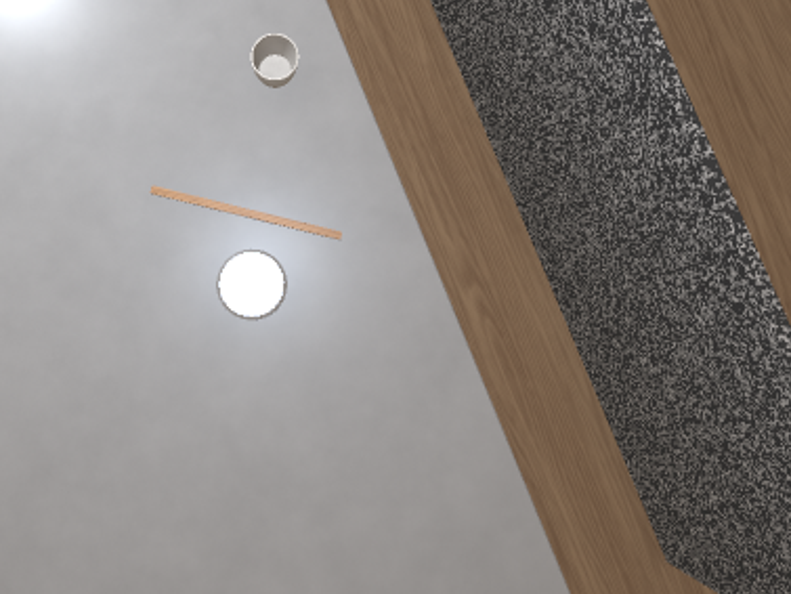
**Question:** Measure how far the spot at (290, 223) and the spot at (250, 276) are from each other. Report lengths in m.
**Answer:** 0.086

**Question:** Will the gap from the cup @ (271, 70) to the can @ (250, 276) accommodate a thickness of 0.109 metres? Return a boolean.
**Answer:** true

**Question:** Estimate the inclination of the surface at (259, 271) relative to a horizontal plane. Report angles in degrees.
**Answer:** 0

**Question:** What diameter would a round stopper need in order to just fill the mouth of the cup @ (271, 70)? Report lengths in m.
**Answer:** 0.053

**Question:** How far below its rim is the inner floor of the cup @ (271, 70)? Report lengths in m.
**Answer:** 0.064

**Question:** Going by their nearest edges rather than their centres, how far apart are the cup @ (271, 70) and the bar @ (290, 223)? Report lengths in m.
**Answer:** 0.154

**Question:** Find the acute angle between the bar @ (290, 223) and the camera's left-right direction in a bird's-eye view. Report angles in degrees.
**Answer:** 13

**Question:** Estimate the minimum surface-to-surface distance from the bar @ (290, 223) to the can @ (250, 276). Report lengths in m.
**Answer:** 0.038

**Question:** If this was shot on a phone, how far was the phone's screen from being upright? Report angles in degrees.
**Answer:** 83

